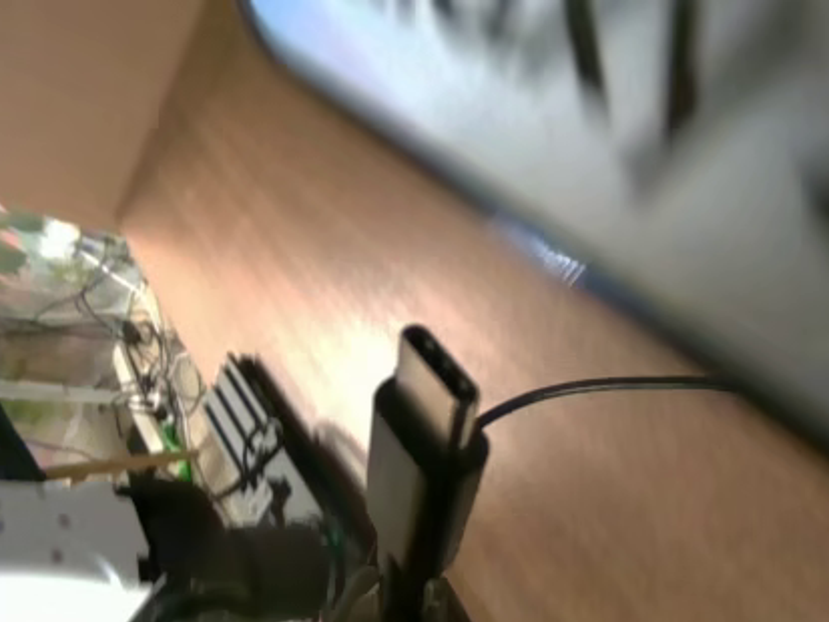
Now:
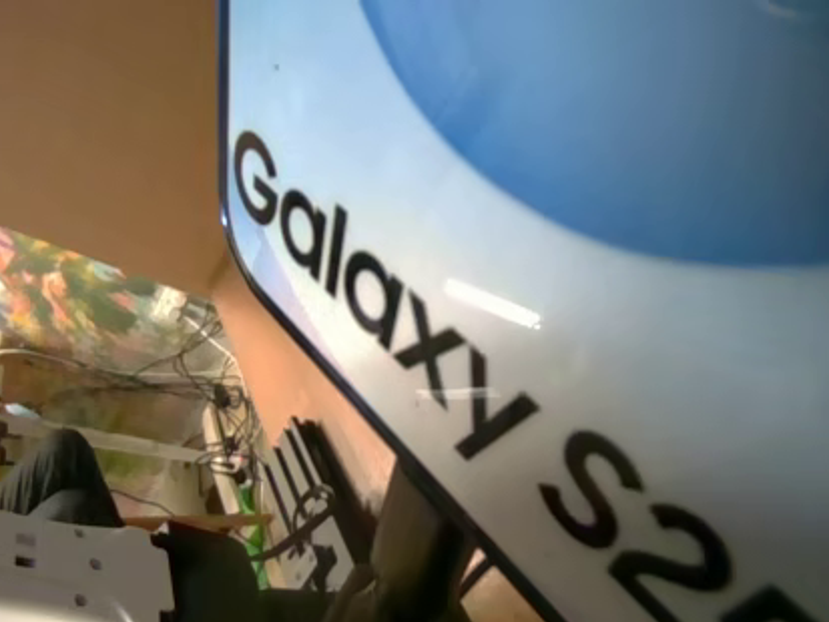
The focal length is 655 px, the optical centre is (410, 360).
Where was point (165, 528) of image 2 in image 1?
[125, 480]
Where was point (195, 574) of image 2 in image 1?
[161, 518]
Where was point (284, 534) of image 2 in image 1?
[234, 473]
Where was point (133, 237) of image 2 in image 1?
[25, 171]
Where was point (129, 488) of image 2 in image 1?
[41, 436]
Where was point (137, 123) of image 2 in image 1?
[15, 41]
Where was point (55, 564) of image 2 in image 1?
[24, 525]
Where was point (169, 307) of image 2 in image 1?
[62, 243]
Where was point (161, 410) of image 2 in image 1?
[66, 353]
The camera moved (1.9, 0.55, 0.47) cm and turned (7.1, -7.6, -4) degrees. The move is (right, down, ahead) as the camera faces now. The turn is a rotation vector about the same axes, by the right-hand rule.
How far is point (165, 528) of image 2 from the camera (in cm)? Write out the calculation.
Same point in image 1: (125, 480)
Lens distortion: small
With the camera's turn undone = (125, 480) rotated by (-7.1, 7.6, 4) degrees = (207, 541)
Parallax in x = 207 − 165 = 42 px
Pixels from centre = 207 − 410 = -203 px
Depth = (focal length × move right − pixels from centre × move ahead) / parallax = (655 × 1.9 − (-203) × 0.47) / 42 = (1244.5 − (-95.41)) / 42 = 1339.91 / 42 = 31.9 cm
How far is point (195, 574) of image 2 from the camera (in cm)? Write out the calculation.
Same point in image 1: (161, 518)
Lens distortion: small
With the camera's turn undone = (161, 518) rotated by (-7.1, 7.6, 4) degrees = (236, 583)
Parallax in x = 236 − 195 = 41 px
Pixels from centre = 236 − 410 = -174 px
Depth = (focal length × move right − pixels from centre × move ahead) / parallax = (655 × 1.9 − (-174) × 0.47) / 41 = (1244.5 − (-81.78)) / 41 = 1326.28 / 41 = 32.3 cm
